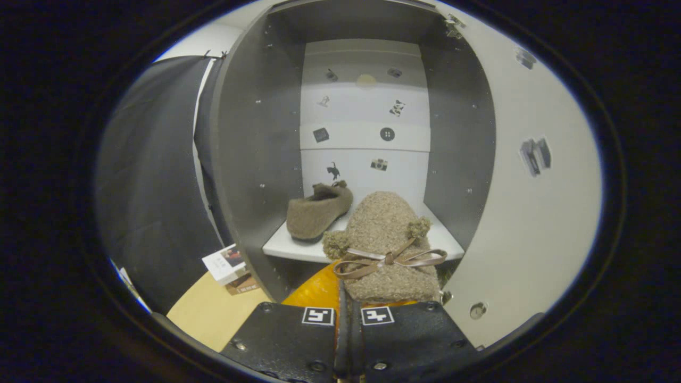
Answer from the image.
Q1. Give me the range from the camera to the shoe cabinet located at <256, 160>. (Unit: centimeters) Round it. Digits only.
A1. 27

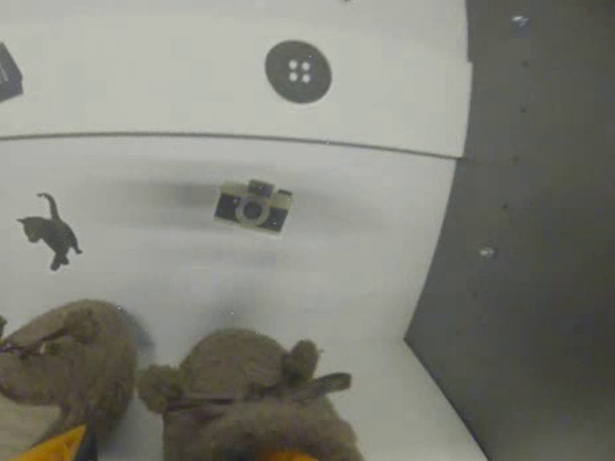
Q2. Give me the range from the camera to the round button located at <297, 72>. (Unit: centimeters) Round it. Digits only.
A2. 23

